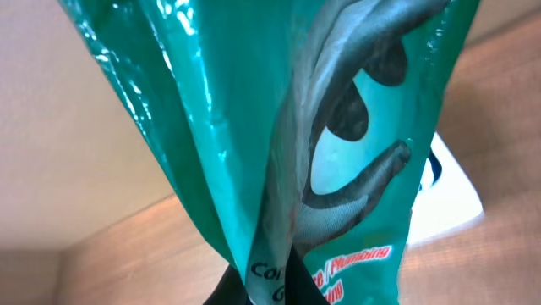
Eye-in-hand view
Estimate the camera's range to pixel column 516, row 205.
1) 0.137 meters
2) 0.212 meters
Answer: 2)
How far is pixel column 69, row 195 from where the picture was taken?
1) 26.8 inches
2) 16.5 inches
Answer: 2)
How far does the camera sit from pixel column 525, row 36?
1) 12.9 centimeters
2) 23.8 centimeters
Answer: 2)
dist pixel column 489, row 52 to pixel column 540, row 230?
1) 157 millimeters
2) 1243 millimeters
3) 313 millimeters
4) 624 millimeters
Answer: 1)
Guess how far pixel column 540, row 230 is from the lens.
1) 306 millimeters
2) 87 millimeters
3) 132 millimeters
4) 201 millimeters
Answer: 4)
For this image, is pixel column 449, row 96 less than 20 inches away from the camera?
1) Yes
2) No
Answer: 1)
